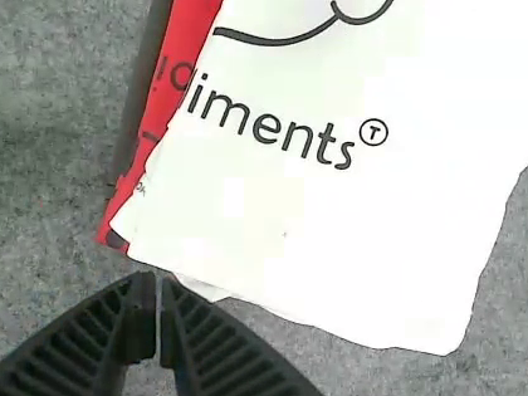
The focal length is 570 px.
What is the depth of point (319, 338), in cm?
30.2
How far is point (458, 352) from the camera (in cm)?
31.7
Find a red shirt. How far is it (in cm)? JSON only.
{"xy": [186, 47], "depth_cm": 24.8}
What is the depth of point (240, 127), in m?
0.237
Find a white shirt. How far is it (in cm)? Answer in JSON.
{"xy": [372, 147], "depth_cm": 23.7}
